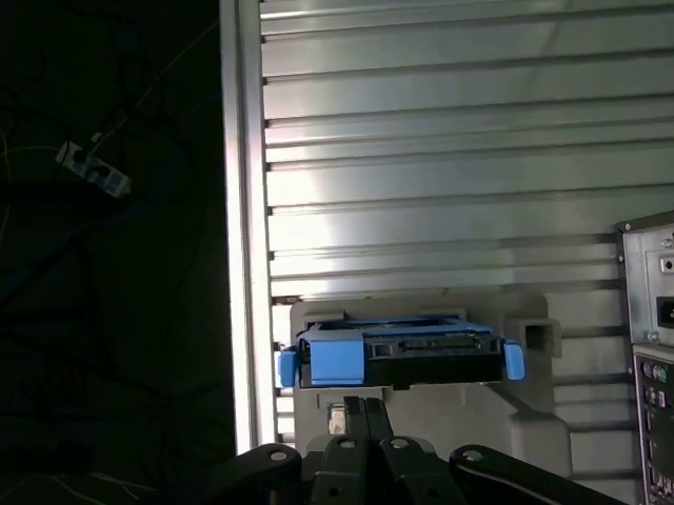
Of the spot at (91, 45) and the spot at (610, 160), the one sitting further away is the spot at (91, 45).
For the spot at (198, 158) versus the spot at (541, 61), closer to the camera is the spot at (541, 61).
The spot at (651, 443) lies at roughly 32.3 centimeters from the camera.
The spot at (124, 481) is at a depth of 119.4 centimeters.
